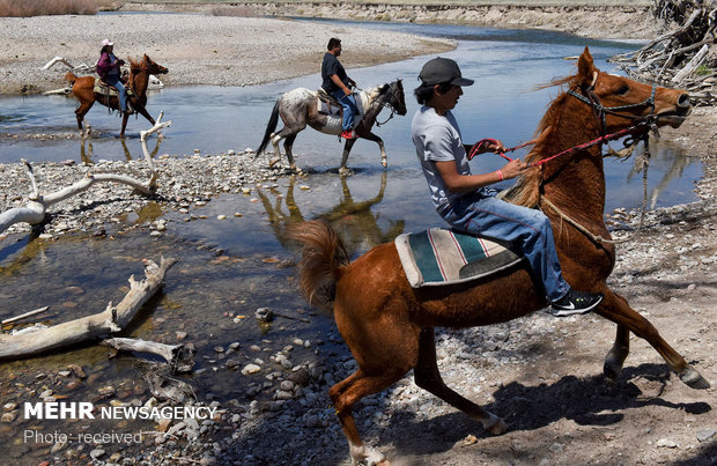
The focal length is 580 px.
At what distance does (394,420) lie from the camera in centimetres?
526

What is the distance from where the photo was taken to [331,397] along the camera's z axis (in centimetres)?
449

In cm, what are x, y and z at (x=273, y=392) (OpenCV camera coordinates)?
(-85, 160, 582)

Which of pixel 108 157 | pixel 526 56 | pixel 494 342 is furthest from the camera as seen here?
pixel 526 56

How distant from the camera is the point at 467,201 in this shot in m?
4.32

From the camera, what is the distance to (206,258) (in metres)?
9.27

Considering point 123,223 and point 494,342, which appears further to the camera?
point 123,223

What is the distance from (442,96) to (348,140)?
10.1 m

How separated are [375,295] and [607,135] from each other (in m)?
2.20

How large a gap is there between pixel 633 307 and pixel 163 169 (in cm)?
1107

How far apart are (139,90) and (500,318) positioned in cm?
1640

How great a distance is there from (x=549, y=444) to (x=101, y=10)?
85.3 meters

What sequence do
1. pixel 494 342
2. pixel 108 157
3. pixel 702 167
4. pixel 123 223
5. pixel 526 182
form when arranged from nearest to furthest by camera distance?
pixel 526 182 < pixel 494 342 < pixel 123 223 < pixel 702 167 < pixel 108 157

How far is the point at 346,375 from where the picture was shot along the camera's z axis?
608 cm

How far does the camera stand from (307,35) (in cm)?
4369

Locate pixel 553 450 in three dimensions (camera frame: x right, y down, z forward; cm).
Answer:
(146, 163, 435)

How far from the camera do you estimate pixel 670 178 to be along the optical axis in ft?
40.7

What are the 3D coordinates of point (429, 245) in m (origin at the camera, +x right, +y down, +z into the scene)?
(0.53, 0.09, 4.30)

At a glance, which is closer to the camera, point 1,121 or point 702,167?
point 702,167

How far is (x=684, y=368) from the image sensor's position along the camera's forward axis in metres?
4.50

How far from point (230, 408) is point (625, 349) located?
3.59 m

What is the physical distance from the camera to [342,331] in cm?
440

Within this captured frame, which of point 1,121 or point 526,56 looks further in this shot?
point 526,56
